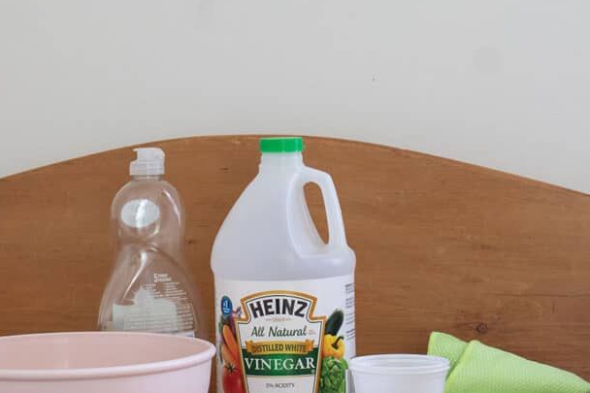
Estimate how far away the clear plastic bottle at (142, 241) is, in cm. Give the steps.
Opposite edges: (158, 147), (146, 332)
True span ≈ 20.0 cm
Span in the image = √((158 − 146)² + (332 − 147)²) = 185 px
Focal length ≈ 1050 px
Distance = focal length × true span ÷ span in the image = 1050 × 20.0 ÷ 185 = 113.5 cm
